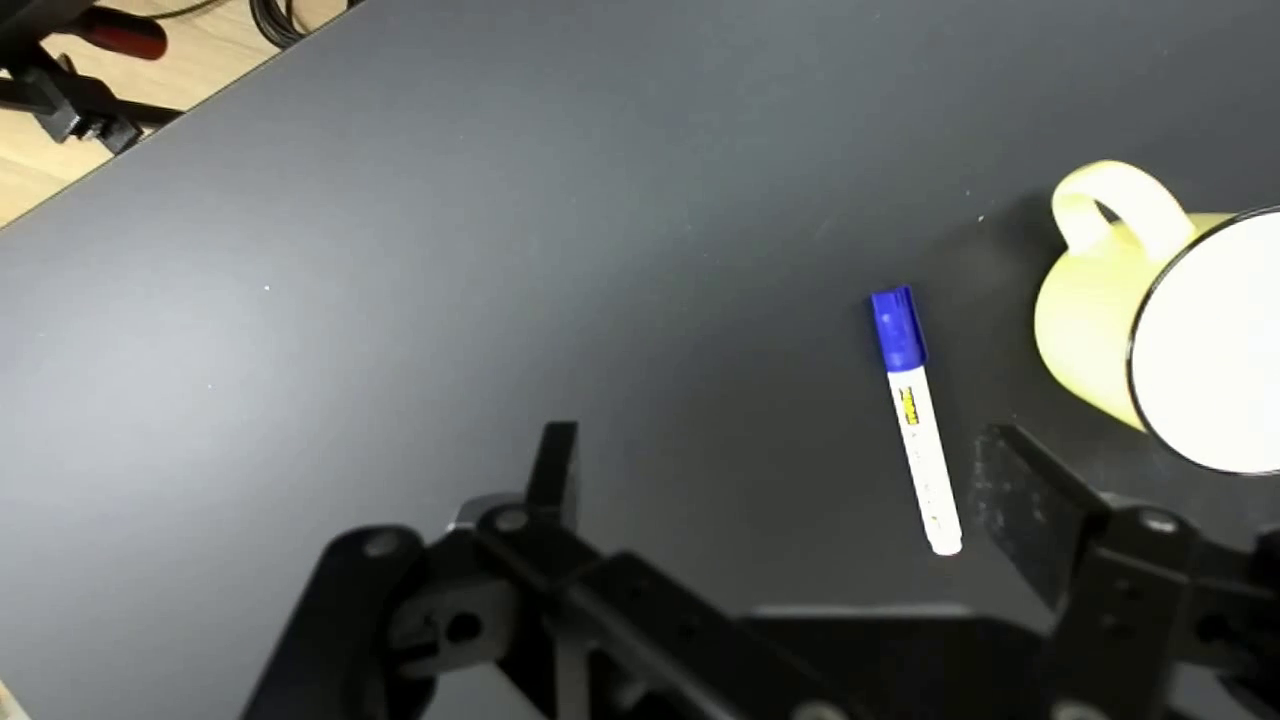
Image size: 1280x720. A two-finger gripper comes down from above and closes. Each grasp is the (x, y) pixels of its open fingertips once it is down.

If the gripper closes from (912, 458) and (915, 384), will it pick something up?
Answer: No

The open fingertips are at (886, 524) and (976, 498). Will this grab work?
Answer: No

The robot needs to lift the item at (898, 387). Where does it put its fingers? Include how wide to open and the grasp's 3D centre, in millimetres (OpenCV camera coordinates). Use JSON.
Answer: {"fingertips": [[875, 431], [952, 411]], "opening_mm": 37, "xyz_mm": [128, 27, 348]}

